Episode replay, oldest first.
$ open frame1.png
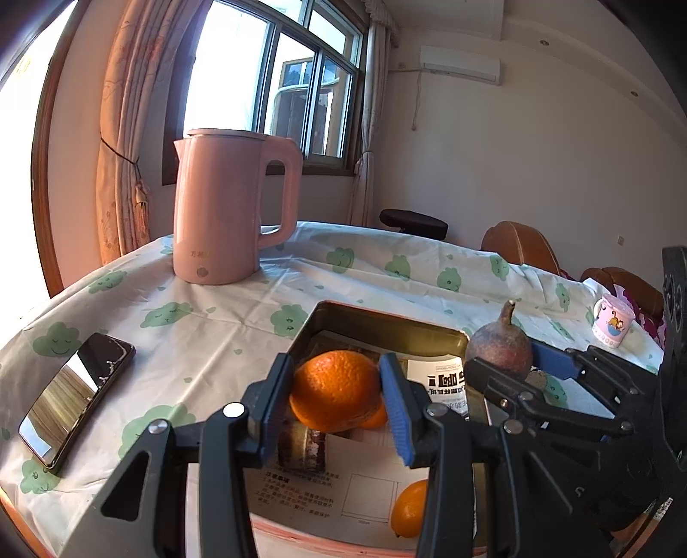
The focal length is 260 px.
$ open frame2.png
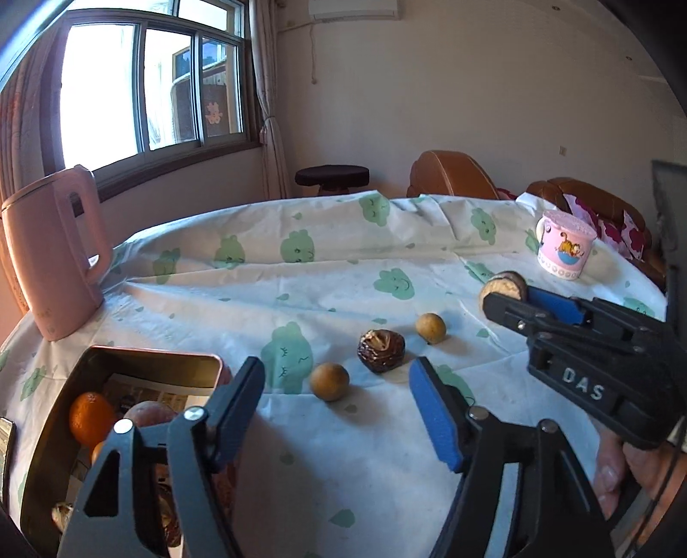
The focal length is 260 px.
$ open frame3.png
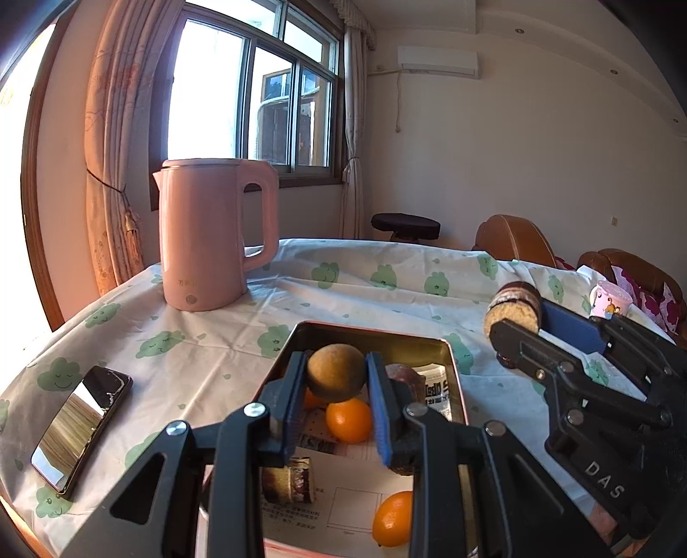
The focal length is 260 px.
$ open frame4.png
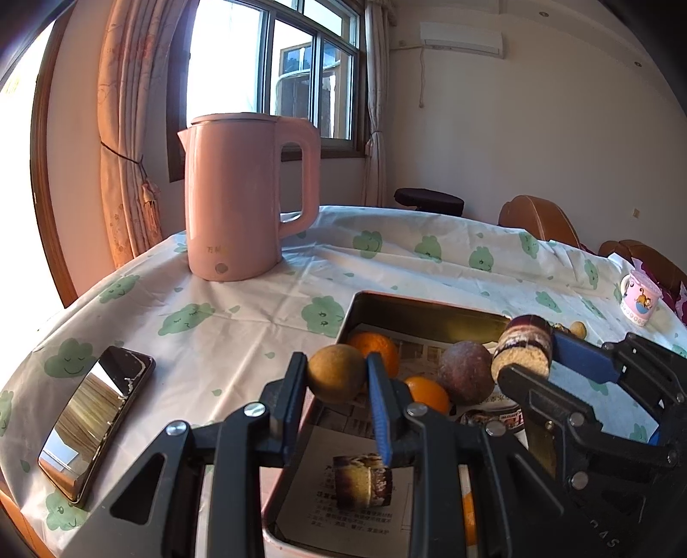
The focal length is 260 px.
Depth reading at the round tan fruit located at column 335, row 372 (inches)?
It's roughly 4.0 in from the lens.
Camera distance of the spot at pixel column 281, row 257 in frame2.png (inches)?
About 13.0 in.
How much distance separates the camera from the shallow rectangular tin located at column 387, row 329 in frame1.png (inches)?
The shallow rectangular tin located at column 387, row 329 in frame1.png sits about 9.9 in away.
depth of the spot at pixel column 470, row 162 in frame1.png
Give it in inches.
About 79.1 in.
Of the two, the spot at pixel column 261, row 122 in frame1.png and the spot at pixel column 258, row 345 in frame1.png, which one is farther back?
The spot at pixel column 261, row 122 in frame1.png is deeper.
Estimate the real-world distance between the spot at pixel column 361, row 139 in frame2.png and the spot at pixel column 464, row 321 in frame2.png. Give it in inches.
I get 91.6 in.
